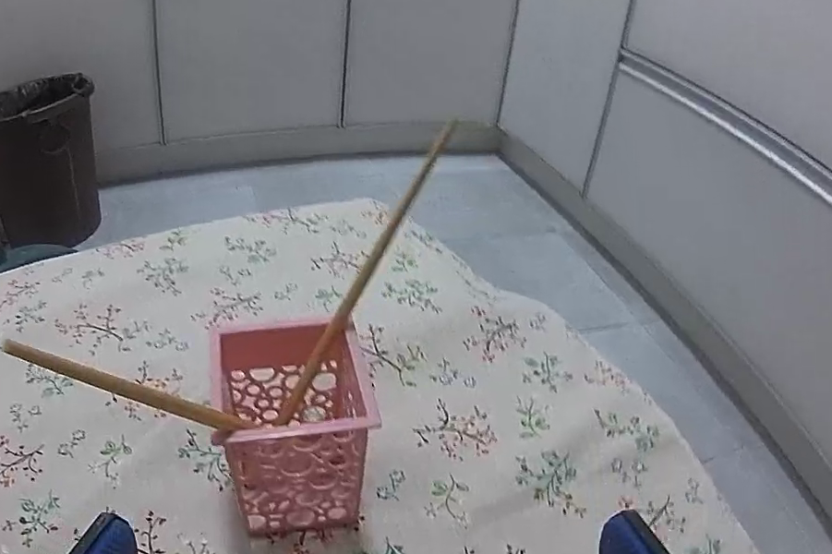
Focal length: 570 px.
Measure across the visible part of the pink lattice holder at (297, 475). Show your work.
Physical size ≈ 12.1 cm
Edges: (287, 321), (304, 529)
Size in the image = √((304 − 287)² + (529 − 321)²) = 209 px
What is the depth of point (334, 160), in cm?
129.6
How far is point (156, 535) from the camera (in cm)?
31.4
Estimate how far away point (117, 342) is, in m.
0.417
